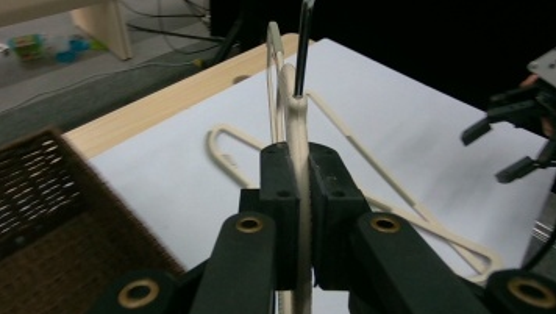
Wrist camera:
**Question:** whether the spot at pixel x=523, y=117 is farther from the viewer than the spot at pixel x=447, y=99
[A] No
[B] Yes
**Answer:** A

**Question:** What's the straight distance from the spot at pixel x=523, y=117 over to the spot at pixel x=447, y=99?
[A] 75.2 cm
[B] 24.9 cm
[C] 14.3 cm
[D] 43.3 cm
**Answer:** B

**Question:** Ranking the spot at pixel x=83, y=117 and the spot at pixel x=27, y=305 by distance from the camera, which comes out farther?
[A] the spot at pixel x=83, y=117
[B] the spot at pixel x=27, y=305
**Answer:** A

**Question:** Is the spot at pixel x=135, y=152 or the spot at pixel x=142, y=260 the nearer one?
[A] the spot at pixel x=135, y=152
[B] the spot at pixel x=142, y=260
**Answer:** B

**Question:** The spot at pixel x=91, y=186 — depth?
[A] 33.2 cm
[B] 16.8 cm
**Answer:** A

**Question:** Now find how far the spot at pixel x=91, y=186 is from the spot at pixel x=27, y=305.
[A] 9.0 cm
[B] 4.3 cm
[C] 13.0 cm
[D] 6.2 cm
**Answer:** C

